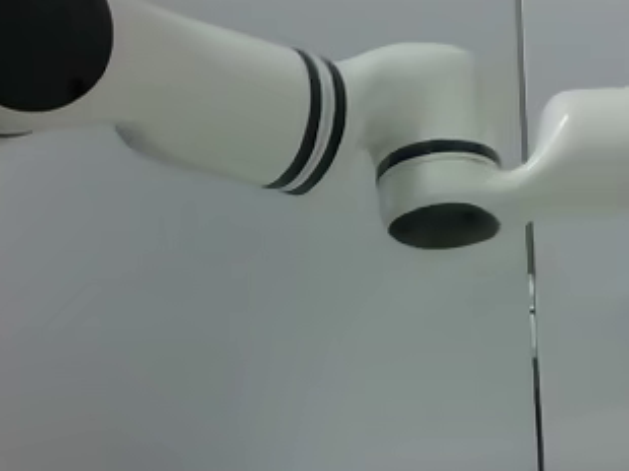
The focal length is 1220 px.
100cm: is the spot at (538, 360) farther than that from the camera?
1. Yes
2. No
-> 2. No
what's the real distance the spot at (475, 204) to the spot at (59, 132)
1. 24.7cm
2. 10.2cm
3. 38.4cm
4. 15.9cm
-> 3. 38.4cm
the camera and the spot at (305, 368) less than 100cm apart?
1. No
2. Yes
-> 2. Yes
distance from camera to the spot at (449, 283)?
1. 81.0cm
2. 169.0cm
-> 1. 81.0cm
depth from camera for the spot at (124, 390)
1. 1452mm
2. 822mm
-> 2. 822mm
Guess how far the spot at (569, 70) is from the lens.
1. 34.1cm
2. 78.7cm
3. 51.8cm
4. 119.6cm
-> 2. 78.7cm
